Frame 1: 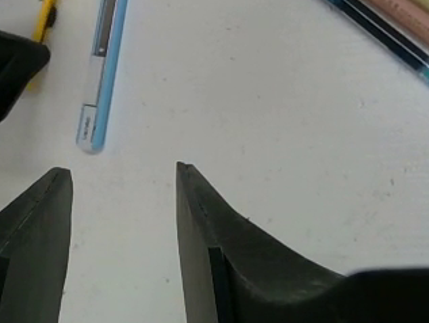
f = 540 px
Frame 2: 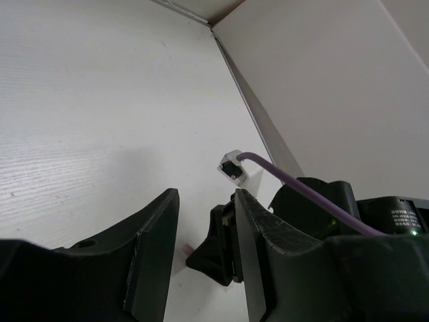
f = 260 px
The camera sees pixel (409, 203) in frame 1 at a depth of twenty-seven centimetres.
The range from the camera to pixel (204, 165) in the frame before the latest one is thirty-two centimetres.
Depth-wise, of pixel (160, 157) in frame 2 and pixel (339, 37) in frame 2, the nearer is pixel (160, 157) in frame 2.
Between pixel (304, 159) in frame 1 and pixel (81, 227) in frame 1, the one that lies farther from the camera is pixel (81, 227) in frame 1.
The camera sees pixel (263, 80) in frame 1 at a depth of thirty centimetres.
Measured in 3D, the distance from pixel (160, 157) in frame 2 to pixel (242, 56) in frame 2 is fifty-four centimetres.
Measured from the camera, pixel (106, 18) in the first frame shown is thirty-four centimetres away.
